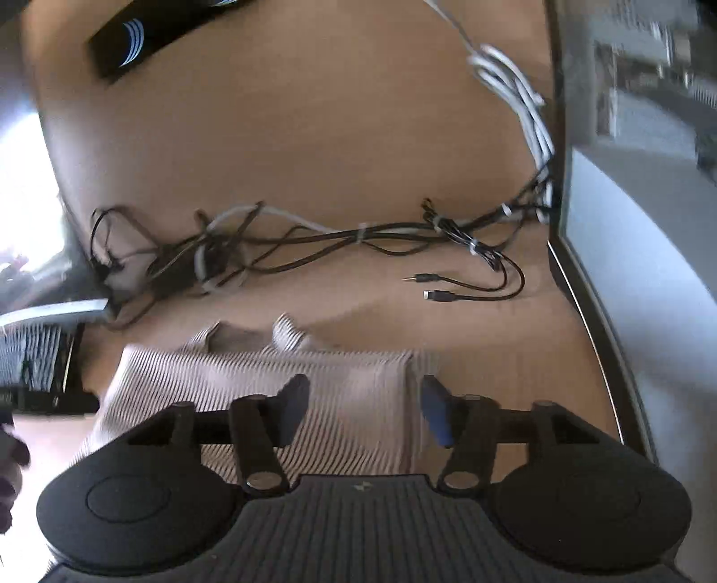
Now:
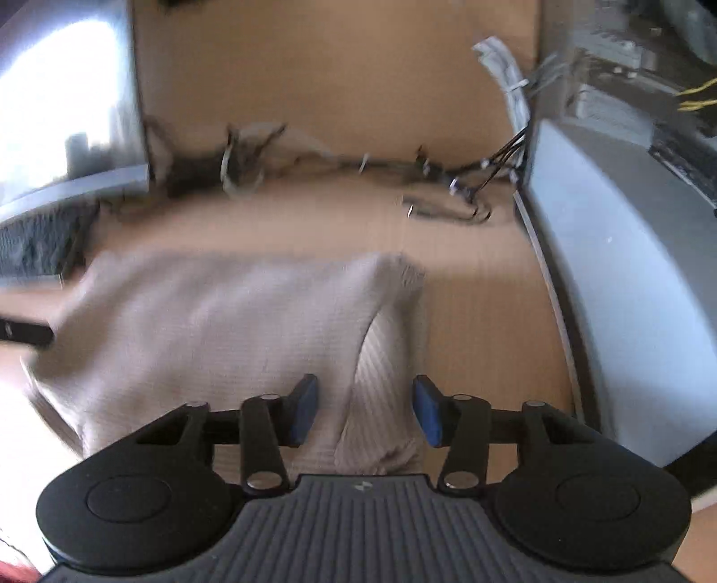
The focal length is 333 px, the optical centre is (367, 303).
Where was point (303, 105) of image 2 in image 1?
[276, 174]
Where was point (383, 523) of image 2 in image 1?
on the gripper
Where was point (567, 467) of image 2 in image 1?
on the gripper
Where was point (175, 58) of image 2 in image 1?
[128, 141]
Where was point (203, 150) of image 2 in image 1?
[180, 239]
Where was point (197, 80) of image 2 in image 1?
[156, 163]
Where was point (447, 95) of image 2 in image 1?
[446, 131]
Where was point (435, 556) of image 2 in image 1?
on the gripper
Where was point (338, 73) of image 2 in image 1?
[308, 128]
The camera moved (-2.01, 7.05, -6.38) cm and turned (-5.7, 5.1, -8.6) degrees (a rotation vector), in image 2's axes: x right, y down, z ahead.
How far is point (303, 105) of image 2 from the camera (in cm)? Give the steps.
Match in image 1: (276, 174)
Lens distortion: too large to triangulate
Estimated depth ≈ 37.5 cm
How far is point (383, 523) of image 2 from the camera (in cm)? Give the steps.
Match in image 1: it moves with the camera, so can't triangulate
Estimated depth ≈ 4.8 cm
